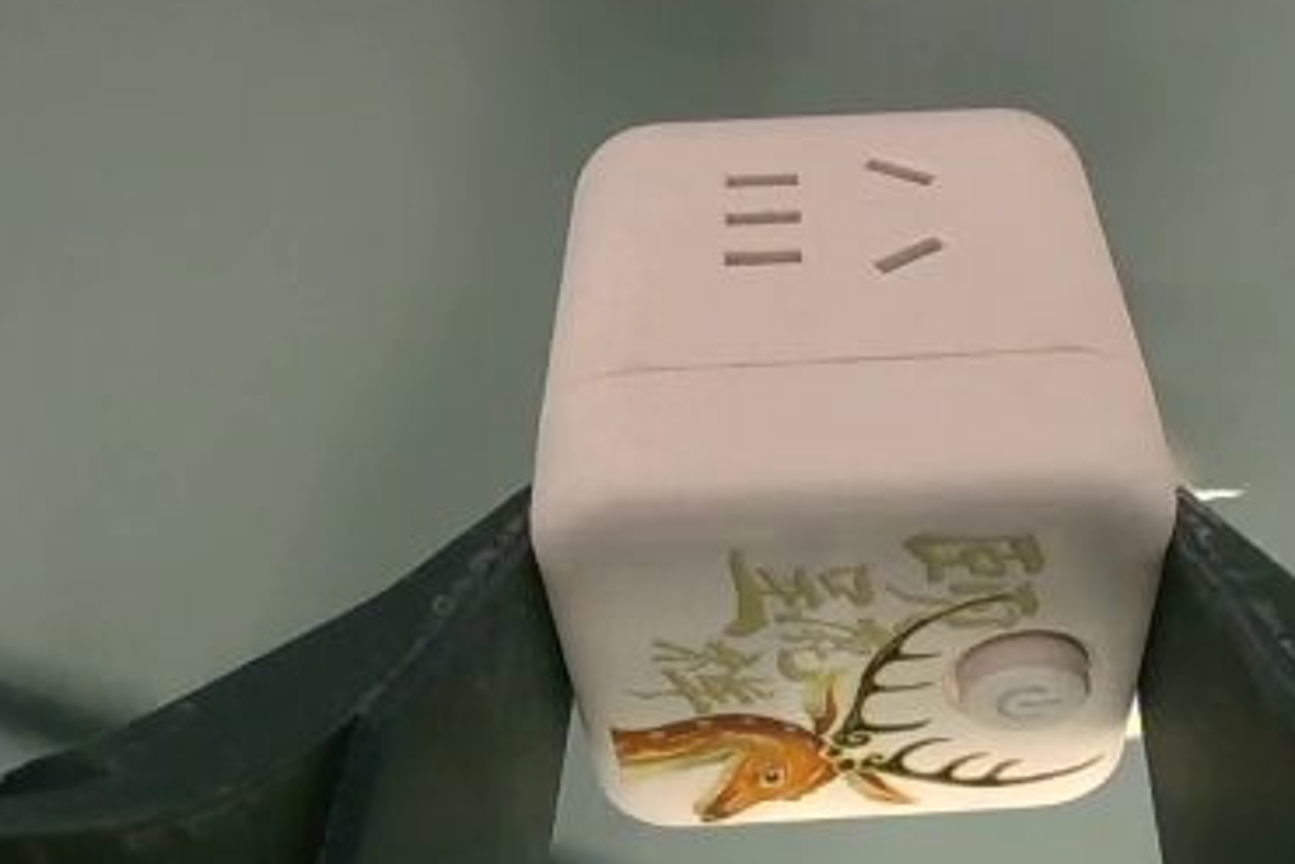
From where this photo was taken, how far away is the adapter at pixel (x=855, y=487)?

In this image, the depth of the adapter at pixel (x=855, y=487) is roughly 11.3 cm.

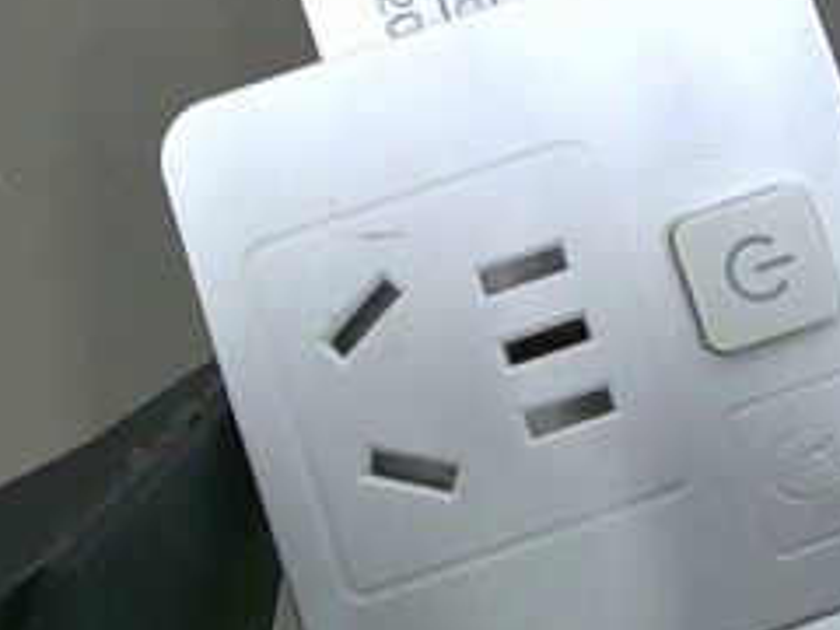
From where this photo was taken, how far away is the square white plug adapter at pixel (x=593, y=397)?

In this image, the depth of the square white plug adapter at pixel (x=593, y=397) is roughly 11.7 cm.

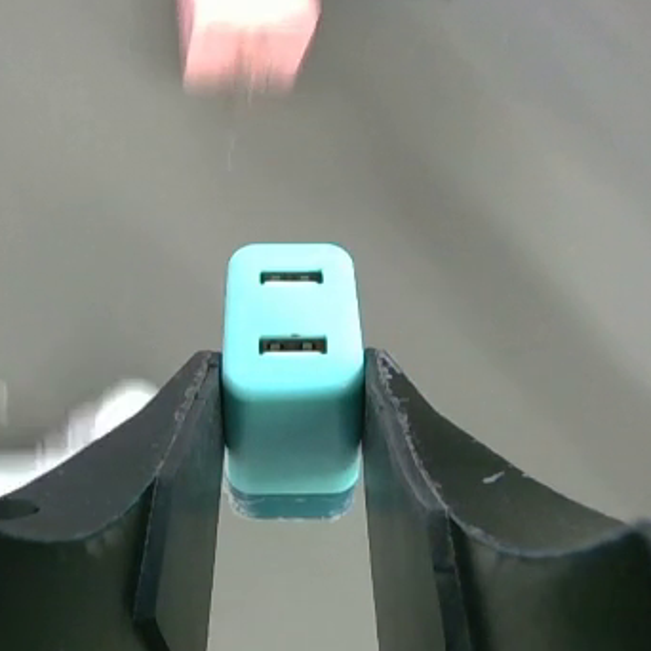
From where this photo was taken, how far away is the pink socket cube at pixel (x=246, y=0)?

In this image, the depth of the pink socket cube at pixel (x=246, y=0) is roughly 35.3 cm.

